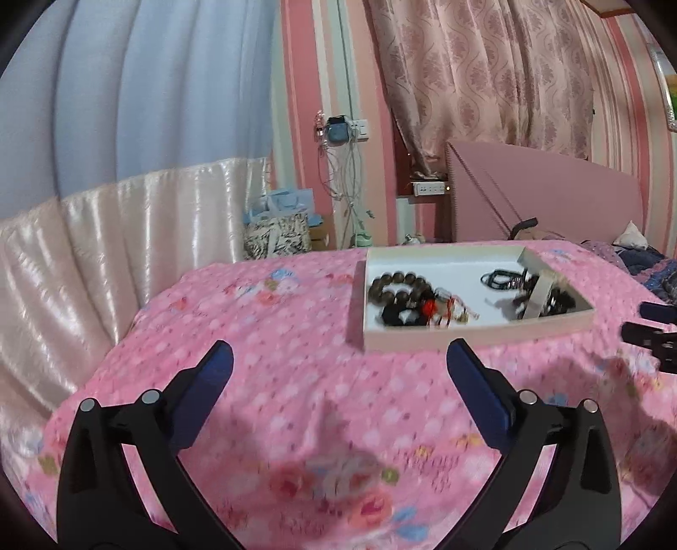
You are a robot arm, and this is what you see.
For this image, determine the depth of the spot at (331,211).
1.163 meters.
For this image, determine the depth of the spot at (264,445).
0.177 meters.
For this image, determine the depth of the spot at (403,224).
1.182 meters.
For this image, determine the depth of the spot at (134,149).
0.326 meters.
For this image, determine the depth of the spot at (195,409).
0.070 meters.
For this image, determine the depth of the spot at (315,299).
0.392 meters.
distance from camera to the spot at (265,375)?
0.256 meters.
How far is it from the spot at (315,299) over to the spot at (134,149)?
0.428 meters.
